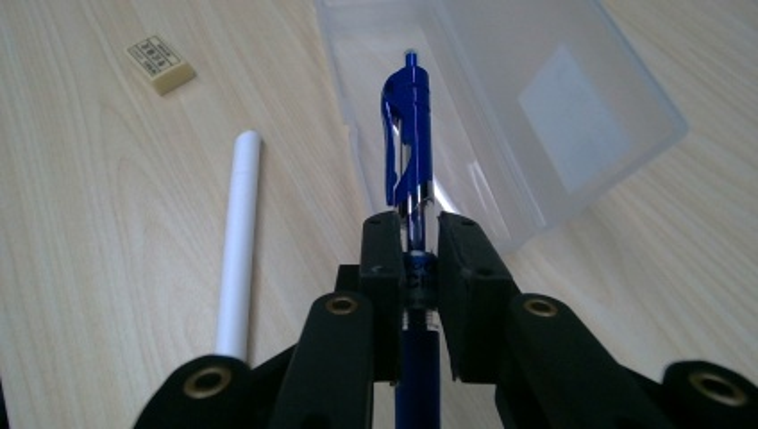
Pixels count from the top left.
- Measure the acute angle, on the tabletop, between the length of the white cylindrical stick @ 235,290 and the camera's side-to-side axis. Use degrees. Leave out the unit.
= 86
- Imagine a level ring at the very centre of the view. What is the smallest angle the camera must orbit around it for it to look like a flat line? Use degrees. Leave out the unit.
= 64
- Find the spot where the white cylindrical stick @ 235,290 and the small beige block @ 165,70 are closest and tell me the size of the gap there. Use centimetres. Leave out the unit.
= 5.8
